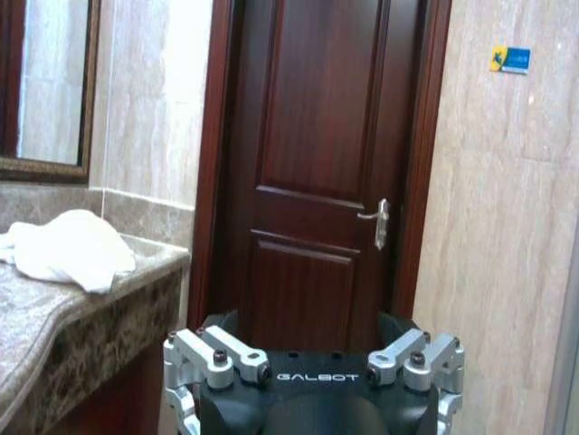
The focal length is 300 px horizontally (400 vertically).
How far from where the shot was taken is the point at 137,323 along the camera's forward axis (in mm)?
850

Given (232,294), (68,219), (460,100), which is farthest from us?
(232,294)

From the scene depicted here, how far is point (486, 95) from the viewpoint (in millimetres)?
998

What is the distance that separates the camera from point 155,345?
38.60 inches

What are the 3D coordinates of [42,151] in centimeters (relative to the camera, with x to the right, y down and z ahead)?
(-94.3, -19.5, 110.1)

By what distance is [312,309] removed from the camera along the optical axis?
45.82 inches

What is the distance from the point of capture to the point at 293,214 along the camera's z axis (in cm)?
116.6

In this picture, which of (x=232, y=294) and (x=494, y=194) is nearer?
(x=494, y=194)

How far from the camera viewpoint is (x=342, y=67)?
1129mm

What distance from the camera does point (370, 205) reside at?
1135mm

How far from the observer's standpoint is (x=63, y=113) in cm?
110.7

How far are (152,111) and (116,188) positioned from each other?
0.857 ft

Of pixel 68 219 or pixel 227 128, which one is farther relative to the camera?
pixel 227 128

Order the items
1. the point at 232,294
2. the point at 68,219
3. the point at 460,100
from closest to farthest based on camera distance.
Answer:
the point at 68,219, the point at 460,100, the point at 232,294

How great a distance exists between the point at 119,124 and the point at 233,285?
2.065 feet

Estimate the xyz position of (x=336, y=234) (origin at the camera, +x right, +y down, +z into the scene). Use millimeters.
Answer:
(161, 38, 1152)

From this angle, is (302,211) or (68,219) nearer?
(68,219)

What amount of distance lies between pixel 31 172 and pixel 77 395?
493 mm

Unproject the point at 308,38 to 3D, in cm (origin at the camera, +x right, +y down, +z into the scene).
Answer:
(5.1, -52.5, 113.4)

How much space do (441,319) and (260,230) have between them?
27.71 inches

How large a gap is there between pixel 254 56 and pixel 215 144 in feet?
1.035

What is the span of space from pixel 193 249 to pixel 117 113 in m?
0.483

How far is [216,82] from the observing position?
1.050 metres
